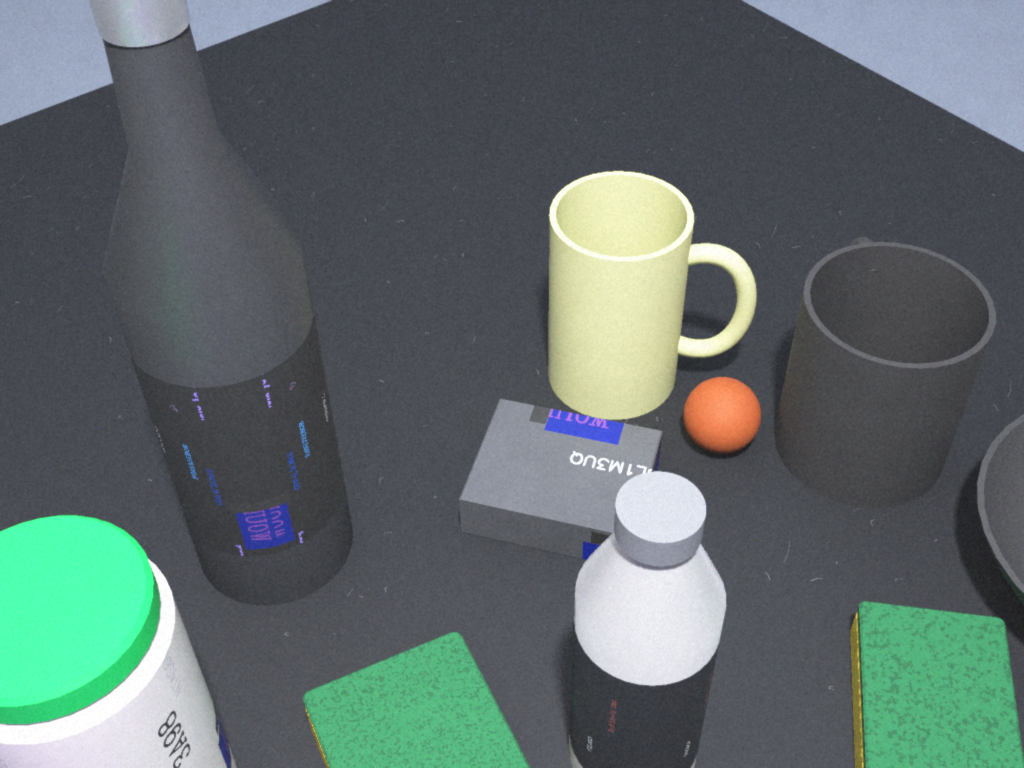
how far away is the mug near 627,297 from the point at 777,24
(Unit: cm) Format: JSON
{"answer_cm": 44.4}
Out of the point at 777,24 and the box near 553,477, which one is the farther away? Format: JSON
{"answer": "point at 777,24"}
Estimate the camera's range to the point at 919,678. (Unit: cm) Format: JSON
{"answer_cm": 52.2}
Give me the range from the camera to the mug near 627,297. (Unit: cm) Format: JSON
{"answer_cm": 59.7}
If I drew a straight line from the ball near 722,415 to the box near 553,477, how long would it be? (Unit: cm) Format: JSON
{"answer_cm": 9.2}
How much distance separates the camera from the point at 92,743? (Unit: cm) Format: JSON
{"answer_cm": 40.0}
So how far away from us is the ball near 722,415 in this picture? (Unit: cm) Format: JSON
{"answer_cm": 61.5}
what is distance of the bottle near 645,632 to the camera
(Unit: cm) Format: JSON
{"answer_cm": 42.0}
